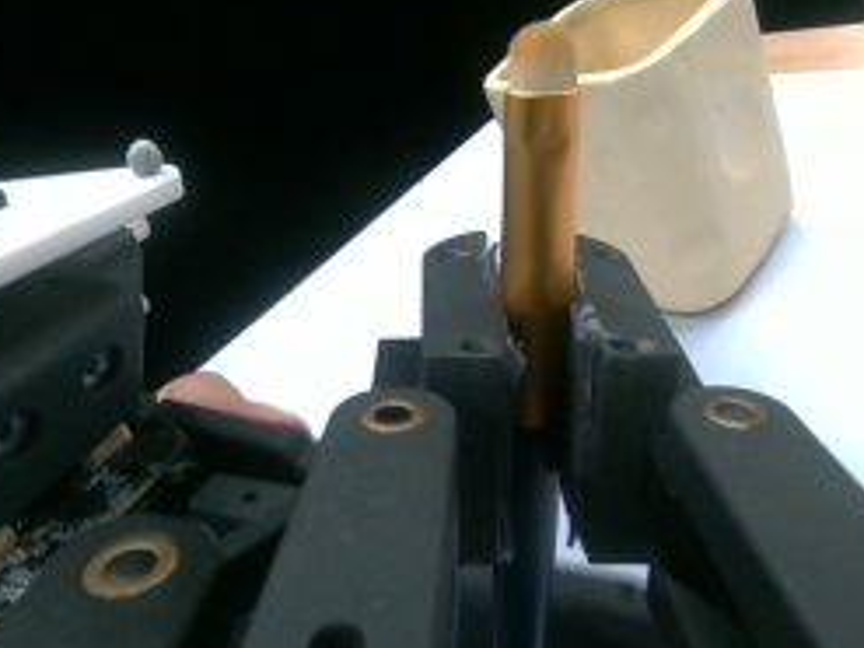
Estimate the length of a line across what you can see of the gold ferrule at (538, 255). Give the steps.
Actual size ≈ 4.0 cm
Edge pixels: (534, 425), (543, 93)
Size in the image = √((543 - 534)² + (425 - 93)²) = 332 px
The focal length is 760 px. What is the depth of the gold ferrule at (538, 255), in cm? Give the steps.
Depth = focal length × actual size / size in the image = 760 × 4.0 / 332 = 9.2 cm
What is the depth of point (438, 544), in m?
0.056
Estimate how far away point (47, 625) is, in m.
0.053
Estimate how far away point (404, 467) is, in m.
0.066
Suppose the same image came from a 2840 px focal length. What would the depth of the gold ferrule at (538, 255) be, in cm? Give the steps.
Depth = focal length × actual size / size in the image = 2840 × 4.0 / 332 = 34.2 cm
